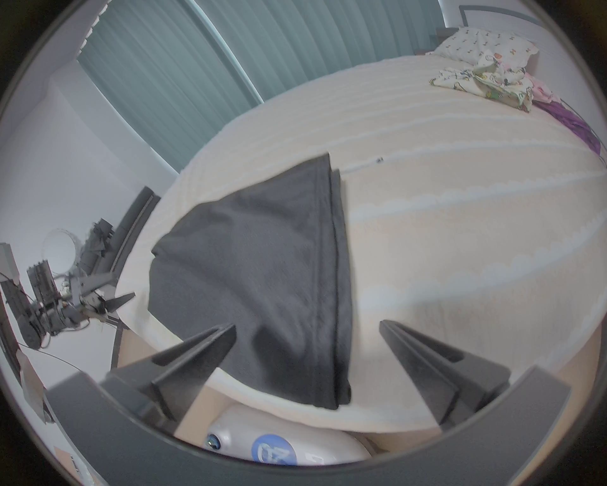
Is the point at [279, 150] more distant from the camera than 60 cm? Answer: No.
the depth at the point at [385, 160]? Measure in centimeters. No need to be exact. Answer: 17 cm.
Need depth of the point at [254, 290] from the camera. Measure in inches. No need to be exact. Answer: 5 in.
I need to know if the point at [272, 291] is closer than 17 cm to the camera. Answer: Yes.
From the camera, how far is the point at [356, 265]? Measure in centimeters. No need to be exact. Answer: 12 cm.
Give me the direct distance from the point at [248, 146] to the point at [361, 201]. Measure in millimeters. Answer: 396 mm.
